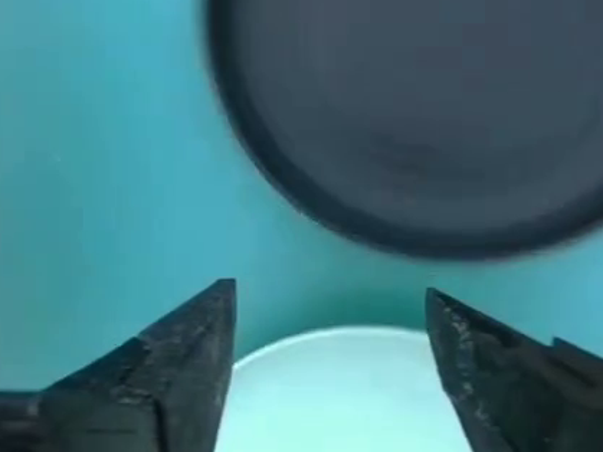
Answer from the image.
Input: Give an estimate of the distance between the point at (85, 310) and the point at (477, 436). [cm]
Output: 20.3 centimetres
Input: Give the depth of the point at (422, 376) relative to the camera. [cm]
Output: 19.1 centimetres
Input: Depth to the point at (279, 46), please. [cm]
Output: 18.6 centimetres
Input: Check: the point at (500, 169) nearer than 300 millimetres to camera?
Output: Yes
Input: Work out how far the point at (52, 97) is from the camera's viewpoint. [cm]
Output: 21.2 centimetres
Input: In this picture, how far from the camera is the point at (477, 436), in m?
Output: 0.086 metres
